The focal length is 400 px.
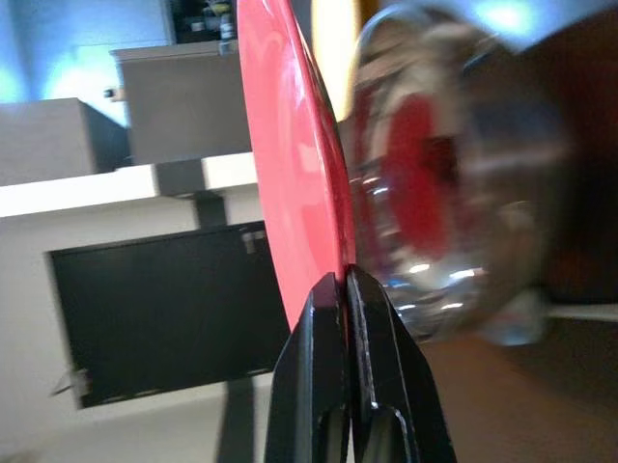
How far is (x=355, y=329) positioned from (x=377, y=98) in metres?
0.198

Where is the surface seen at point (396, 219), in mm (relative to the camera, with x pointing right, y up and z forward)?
(56, 8, 261)

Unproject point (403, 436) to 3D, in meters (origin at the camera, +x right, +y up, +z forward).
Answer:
(0.014, -0.032, 0.061)

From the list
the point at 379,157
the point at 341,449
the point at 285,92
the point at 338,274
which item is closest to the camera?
the point at 341,449

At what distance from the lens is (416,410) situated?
6.4 cm

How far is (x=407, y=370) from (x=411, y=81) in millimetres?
182

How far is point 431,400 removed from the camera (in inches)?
2.59

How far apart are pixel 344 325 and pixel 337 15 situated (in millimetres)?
442

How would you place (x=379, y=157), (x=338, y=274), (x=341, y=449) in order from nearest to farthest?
(x=341, y=449) < (x=338, y=274) < (x=379, y=157)

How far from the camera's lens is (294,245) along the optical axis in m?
0.219

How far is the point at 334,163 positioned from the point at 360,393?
0.175 feet

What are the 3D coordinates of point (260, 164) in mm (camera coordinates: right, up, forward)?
(-31, 40, 237)

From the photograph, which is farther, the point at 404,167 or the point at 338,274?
the point at 404,167

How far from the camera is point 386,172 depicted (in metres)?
0.261

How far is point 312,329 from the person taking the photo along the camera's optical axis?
78mm

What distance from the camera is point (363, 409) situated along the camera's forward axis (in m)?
0.067

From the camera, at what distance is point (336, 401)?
0.065m

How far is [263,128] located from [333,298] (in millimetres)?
154

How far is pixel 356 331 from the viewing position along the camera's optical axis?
0.261ft

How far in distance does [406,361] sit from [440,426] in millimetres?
13

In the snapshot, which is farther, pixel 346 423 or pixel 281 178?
pixel 281 178

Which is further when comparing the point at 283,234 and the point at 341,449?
the point at 283,234

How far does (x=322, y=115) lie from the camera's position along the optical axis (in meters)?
0.097
